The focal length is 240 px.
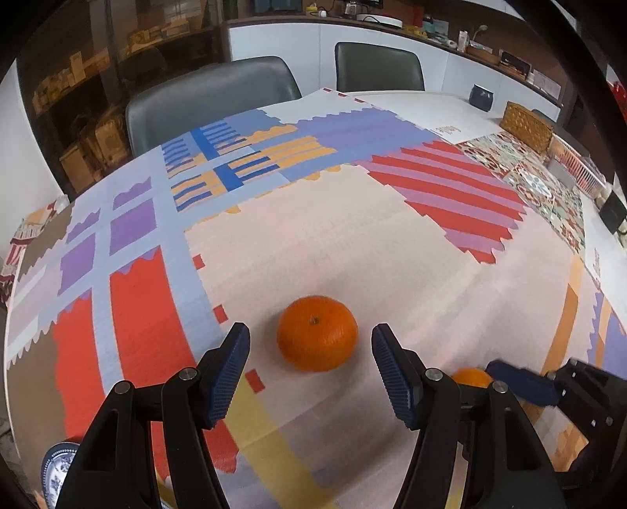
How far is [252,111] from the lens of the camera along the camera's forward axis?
1.210 feet

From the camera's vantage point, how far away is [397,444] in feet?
0.323

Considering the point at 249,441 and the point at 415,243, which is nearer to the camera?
the point at 249,441

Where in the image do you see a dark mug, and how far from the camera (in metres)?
[482,96], 0.504 metres

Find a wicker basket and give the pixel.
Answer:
(526, 127)

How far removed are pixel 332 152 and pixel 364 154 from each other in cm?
3.8

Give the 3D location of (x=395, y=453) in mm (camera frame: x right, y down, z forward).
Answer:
(46, 102, 96)

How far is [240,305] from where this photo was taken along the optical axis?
150 mm

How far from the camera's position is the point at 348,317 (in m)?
0.114

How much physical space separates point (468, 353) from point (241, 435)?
0.147 metres

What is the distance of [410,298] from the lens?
152 mm

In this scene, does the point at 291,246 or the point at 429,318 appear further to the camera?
the point at 291,246

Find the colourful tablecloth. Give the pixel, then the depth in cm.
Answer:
[352,242], 18.0 cm

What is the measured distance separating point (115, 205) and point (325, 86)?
40.80 inches

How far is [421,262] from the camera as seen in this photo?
169 millimetres

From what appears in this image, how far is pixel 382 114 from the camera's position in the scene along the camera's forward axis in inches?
13.97

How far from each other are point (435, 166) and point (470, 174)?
53mm

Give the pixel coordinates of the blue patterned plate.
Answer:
(59, 471)

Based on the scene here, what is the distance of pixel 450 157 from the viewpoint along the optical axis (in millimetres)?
272

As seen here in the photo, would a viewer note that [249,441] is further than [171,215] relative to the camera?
No

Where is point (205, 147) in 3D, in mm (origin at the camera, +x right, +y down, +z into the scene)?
(-149, -167, 286)

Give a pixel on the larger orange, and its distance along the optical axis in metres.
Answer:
(317, 339), 0.105 metres
